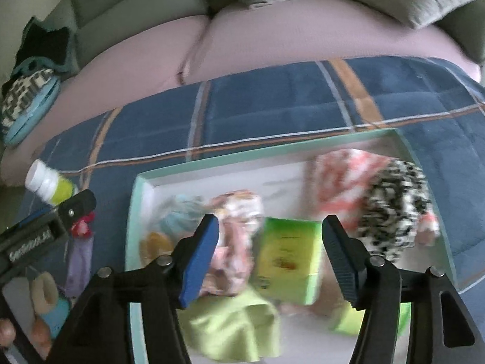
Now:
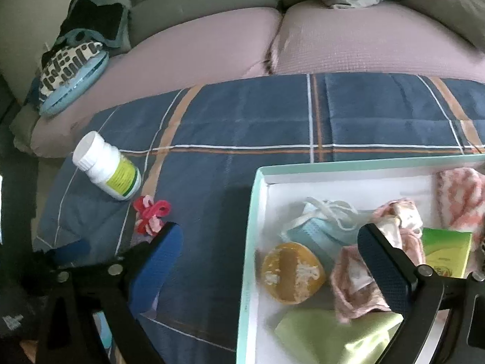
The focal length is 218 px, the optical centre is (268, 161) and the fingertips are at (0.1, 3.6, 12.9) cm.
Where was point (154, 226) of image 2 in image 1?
[82, 228]
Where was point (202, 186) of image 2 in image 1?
[114, 194]
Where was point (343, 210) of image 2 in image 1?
[194, 204]
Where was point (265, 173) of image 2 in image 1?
[146, 178]
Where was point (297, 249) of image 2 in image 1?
[158, 239]
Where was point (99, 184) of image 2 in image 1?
[46, 202]
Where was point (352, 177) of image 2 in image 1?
[217, 172]
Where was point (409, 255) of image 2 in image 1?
[230, 243]
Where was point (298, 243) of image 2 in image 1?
[162, 233]
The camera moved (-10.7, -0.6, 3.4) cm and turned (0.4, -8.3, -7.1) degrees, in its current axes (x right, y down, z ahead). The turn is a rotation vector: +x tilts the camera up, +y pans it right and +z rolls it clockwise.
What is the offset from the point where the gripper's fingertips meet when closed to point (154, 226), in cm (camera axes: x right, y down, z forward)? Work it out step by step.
Same point in image 1: (82, 228)
Lens distortion: too large to triangulate
Depth by eye ≈ 20.2 cm
Right of the camera ≈ -12.1 cm
Down from the camera ≈ 6.9 cm
Offset = (right, down, depth) - fingertips = (-12.1, 6.9, 20.2) - (0.1, 3.6, 12.9) = (-12.2, 3.3, 7.3) cm
Between the fingers? no
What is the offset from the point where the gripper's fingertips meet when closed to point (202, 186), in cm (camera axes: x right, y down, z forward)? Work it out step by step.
Same point in image 1: (114, 194)
Lens distortion: too large to triangulate
Depth by eye ≈ 23.9 cm
Right of the camera ≈ -7.5 cm
Down from the camera ≈ 2.9 cm
Offset = (right, down, depth) - fingertips = (-7.5, 2.9, 23.9) - (0.1, 3.6, 12.9) = (-7.6, -0.7, 11.0) cm
Between the fingers? no
